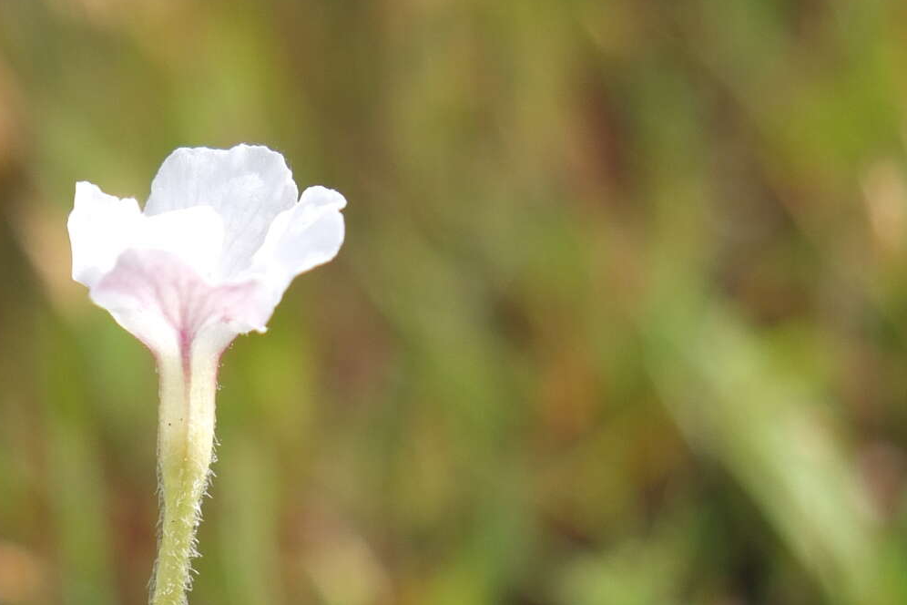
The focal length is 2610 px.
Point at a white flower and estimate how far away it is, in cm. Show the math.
Location: (202, 246)
Edge pixels: (76, 280), (342, 205)
Span in the image = √((342 − 76)² + (280 − 205)²) = 276 px
Actual span ≈ 1.5 cm
Depth = focal length × actual span / span in the image = 2610 × 1.5 / 276 = 14.2 cm
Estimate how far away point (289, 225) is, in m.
0.14
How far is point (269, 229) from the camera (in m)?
0.14
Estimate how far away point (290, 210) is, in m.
0.14
